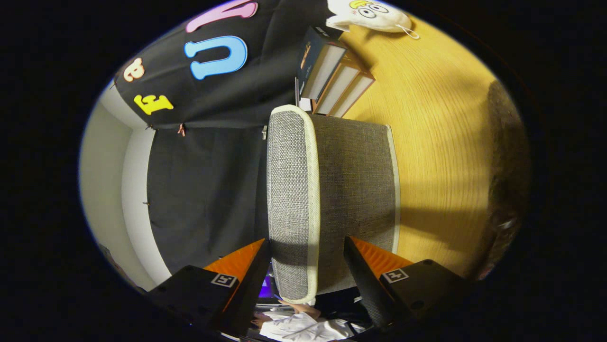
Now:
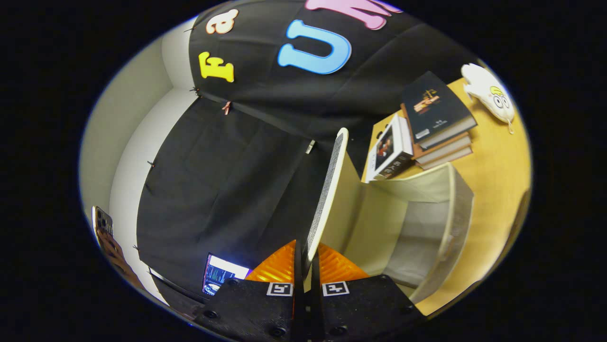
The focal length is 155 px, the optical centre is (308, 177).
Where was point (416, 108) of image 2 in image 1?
[301, 65]
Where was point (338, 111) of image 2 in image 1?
[271, 92]
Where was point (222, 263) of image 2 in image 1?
hidden
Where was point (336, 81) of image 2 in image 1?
[252, 70]
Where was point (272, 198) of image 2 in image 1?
[251, 191]
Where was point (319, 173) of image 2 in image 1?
hidden
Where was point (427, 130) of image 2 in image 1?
[305, 82]
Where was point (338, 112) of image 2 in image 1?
[271, 94]
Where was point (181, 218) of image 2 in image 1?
[188, 236]
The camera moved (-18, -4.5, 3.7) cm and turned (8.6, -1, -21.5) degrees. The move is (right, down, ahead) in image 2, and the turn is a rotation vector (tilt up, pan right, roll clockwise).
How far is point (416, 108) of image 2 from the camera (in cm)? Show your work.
Same point in image 1: (301, 65)
Lens distortion: too large to triangulate
Estimated depth ≈ 28.8 cm
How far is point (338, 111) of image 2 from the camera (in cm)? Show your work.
Same point in image 1: (271, 92)
Lens distortion: too large to triangulate
Estimated depth ≈ 75.7 cm
